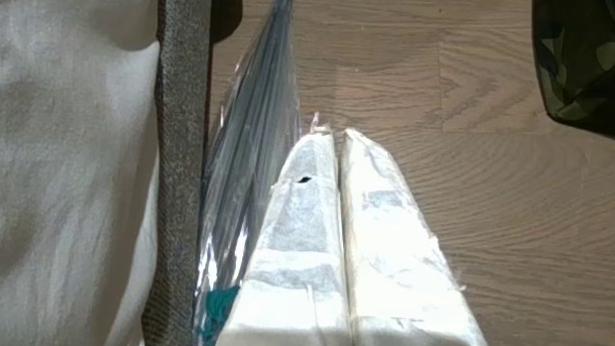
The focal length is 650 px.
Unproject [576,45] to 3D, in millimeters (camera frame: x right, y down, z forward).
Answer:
(284, -135, 702)

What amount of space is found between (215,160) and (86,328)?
0.446 metres

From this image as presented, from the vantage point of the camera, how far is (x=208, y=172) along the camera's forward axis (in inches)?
26.47

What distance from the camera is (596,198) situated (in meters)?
0.731

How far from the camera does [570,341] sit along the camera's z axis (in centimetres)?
68.2

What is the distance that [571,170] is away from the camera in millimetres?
740

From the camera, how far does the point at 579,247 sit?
0.713 meters

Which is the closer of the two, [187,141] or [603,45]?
[187,141]

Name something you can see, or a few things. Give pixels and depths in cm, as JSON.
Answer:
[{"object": "bag", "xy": [592, 47], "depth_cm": 67.2}, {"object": "umbrella", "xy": [253, 116], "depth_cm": 70.9}]

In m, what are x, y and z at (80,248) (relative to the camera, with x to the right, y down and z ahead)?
(-0.085, 0.028, 0.234)

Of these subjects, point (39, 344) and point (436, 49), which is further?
point (436, 49)

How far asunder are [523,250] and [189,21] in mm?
437

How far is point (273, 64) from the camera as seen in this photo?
2.438 feet

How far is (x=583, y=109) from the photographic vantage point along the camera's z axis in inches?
28.74

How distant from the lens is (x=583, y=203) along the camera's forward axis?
728 millimetres

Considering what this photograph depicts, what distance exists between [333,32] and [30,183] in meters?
0.615

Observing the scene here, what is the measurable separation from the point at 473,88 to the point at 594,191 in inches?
6.95

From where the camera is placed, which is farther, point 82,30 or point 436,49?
point 436,49
